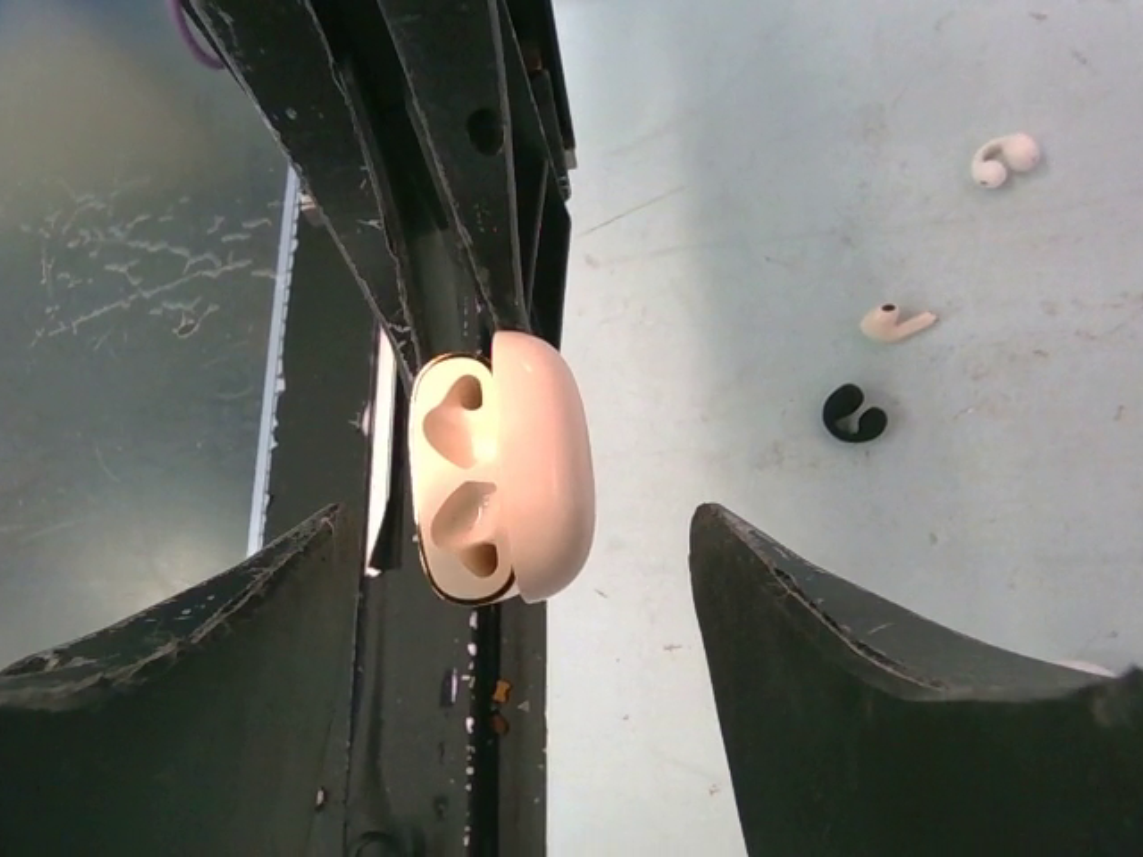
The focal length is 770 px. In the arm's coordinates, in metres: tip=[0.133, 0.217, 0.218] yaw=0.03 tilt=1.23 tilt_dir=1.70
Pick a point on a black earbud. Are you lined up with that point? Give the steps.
Black earbud: at (845, 411)
Where the gripper would land if it went straight down: (520, 521)
Error right in the picture ≈ 0.091 m
Error up in the picture ≈ 0.083 m
Picture right, in the arm's axes = (cos(yaw), sin(yaw)) = (cos(0.03), sin(0.03)) = (1.000, 0.030)
Picture up, in the arm's axes = (-sin(yaw), cos(yaw)) = (-0.030, 1.000)
Move = error right · picture right + error up · picture up = 0.091 · (1.000, 0.030) + 0.083 · (-0.030, 1.000) = (0.089, 0.086) m
Goal = tip + move = (0.133, 0.217) + (0.089, 0.086) = (0.222, 0.303) m
Length of the move = √(0.089² + 0.086²) = 0.124 m
Lined up (within 0.02 m)? 0.124 ≥ 0.02, so no
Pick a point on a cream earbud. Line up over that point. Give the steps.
Cream earbud: at (888, 327)
Where the gripper would land if it went straight down: (520, 521)
Error right in the picture ≈ 0.114 m
Error up in the picture ≈ 0.120 m
Picture right, in the arm's axes = (cos(yaw), sin(yaw)) = (cos(0.03), sin(0.03)) = (1.000, 0.030)
Picture up, in the arm's axes = (-sin(yaw), cos(yaw)) = (-0.030, 1.000)
Move = error right · picture right + error up · picture up = 0.114 · (1.000, 0.030) + 0.120 · (-0.030, 1.000) = (0.110, 0.123) m
Goal = tip + move = (0.133, 0.217) + (0.110, 0.123) = (0.243, 0.340) m
Length of the move = √(0.110² + 0.123²) = 0.165 m
Already lined up (within 0.02 m)? 0.165 ≥ 0.02, so no
